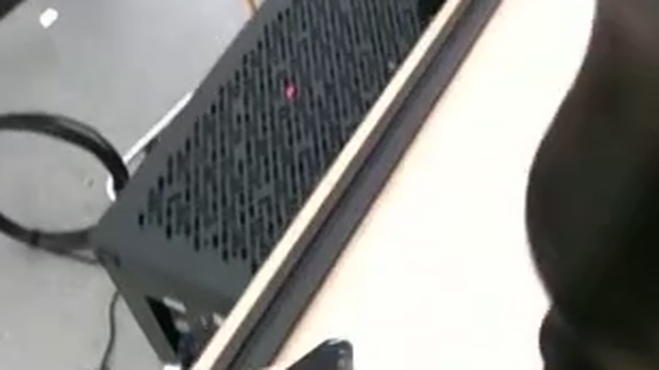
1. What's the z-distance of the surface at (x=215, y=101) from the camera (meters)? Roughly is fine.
Around 0.78 meters
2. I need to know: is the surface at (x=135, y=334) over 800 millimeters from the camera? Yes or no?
Yes
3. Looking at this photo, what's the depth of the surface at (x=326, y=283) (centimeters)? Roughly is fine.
Around 36 centimeters
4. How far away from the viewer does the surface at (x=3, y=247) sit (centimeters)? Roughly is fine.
Around 132 centimeters
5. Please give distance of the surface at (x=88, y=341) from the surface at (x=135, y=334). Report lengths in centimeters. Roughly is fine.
Around 8 centimeters
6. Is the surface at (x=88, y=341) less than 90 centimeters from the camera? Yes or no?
No
